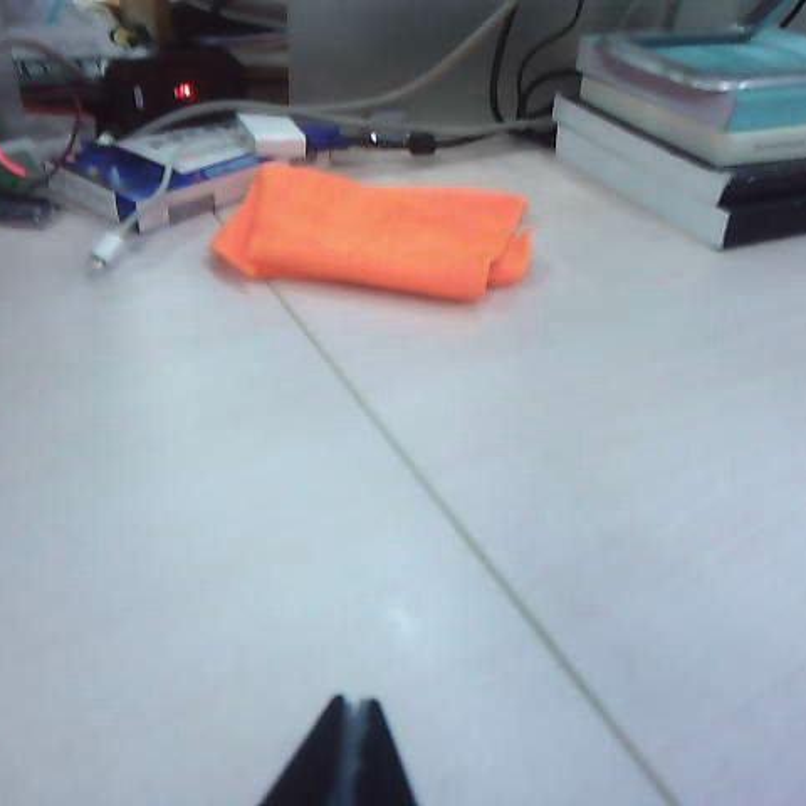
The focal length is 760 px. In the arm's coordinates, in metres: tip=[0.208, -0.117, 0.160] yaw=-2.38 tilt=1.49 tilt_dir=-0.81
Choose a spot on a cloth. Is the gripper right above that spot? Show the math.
Cloth: pixel (308, 222)
Going straight down, the gripper lands: below the picture
Gap right in the picture ≈ -0.069 m
Gap up in the picture ≈ 0.414 m
Picture right, in the arm's axes = (cos(yaw), sin(yaw)) = (cos(-2.38), sin(-2.38)) = (-0.724, -0.690)
Picture up, in the arm's axes = (-sin(yaw), cos(yaw)) = (0.690, -0.724)
Move = gap right × picture right + gap up × picture up = -0.069 × (-0.724, -0.690) + 0.414 × (0.690, -0.724) = (0.336, -0.252) m
Goal = tip + move = (0.208, -0.117) + (0.336, -0.252) = (0.544, -0.369) m
Distance to move = √(0.336² + (-0.252)²) = 0.420 m
Lined up (within 0.02 m)? 0.420 ≥ 0.02, so no
